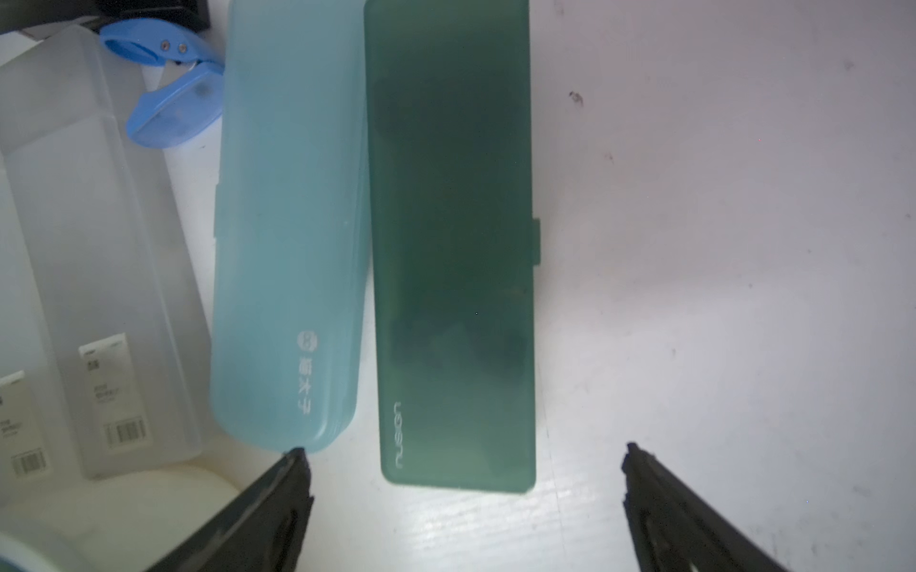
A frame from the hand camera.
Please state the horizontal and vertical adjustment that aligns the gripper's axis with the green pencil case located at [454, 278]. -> 0.3 cm to the left, 3.0 cm up.
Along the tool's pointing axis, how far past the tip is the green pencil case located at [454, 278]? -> 5.8 cm.
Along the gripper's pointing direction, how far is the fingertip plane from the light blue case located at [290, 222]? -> 8.6 cm.
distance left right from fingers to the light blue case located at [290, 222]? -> 8.1 cm to the left.
